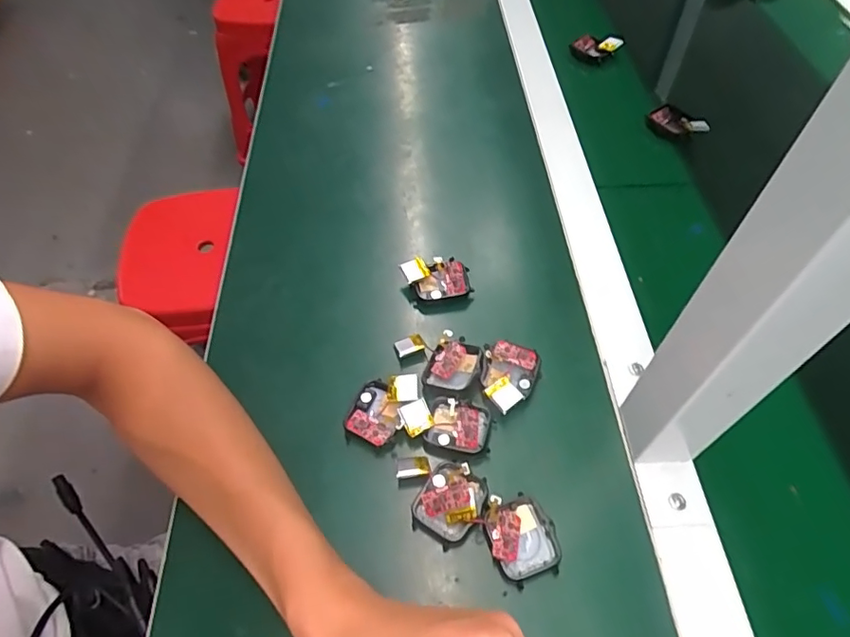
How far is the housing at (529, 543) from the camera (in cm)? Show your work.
Opposite edges: (491, 501), (521, 589)
Physical span ≈ 5.6 cm
Span in pixels = sqrt((521 - 491)^2 + (589 - 501)^2) = 93 px
Focal length ≈ 530 px
Distance = focal length * physical span / span in pixels = 530 * 5.6 / 93 = 31.9 cm
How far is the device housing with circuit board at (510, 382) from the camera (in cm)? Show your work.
Opposite edges: (504, 340), (504, 415)
Physical span ≈ 5.3 cm
Span in pixels = 415 - 340 = 75 px
Distance = focal length * physical span / span in pixels = 530 * 5.3 / 75 = 37.5 cm
